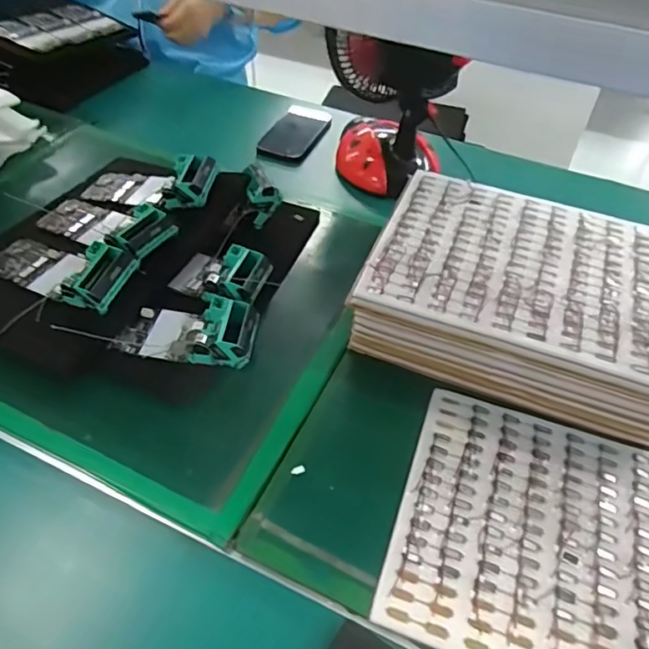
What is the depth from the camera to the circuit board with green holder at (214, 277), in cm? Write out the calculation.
Edges: (168, 285), (272, 267)
True span across the line of sight: about 12.5 cm
Apparent span = sqrt((272 - 168)^2 + (285 - 267)^2) = 106 px
Focal length: about 550 px
Depth = focal length * true span / apparent span = 550 * 12.5 / 106 = 64.9 cm
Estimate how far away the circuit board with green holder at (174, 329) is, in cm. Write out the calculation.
Edges: (111, 341), (251, 355)
True span across the line of sight: about 15.4 cm
Apparent span = sqrt((251 - 111)^2 + (355 - 341)^2) = 141 px
Depth = focal length * true span / apparent span = 550 * 15.4 / 141 = 60.1 cm
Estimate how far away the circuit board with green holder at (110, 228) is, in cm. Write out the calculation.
Edges: (37, 222), (177, 232)
True span across the line of sight: about 17.7 cm
Apparent span = sqrt((177 - 37)^2 + (232 - 222)^2) = 140 px
Depth = focal length * true span / apparent span = 550 * 17.7 / 140 = 69.5 cm
